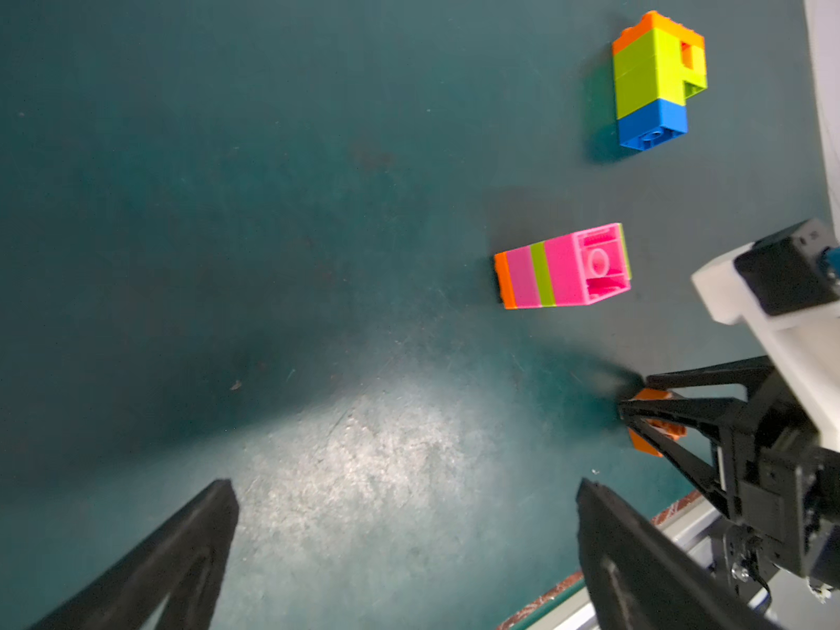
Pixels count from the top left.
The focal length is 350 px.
(1) Sideways adjustment for the orange lego brick at 500,256?
[a] left 5.2 cm
[b] right 5.2 cm
Solution: [b]
(2) The lime-and-blue build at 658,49: how far in front of the fingers, along the direction the hand points?
[a] 22.5 cm
[b] 2.5 cm
[c] 10.9 cm
[d] 5.3 cm
Solution: [a]
(3) Distance and direction, both horizontal and vertical, from the gripper's aim to the lime-and-blue build?
[a] right 17.0 cm; up 12.6 cm
[b] left 17.0 cm; up 12.6 cm
[c] right 17.0 cm; down 12.6 cm
[d] left 17.0 cm; down 12.6 cm
Solution: [a]
(4) In the approach direction, what's the distance between the fingertips and the orange lego brick at 500,256?
[a] 24.9 cm
[b] 13.0 cm
Solution: [b]
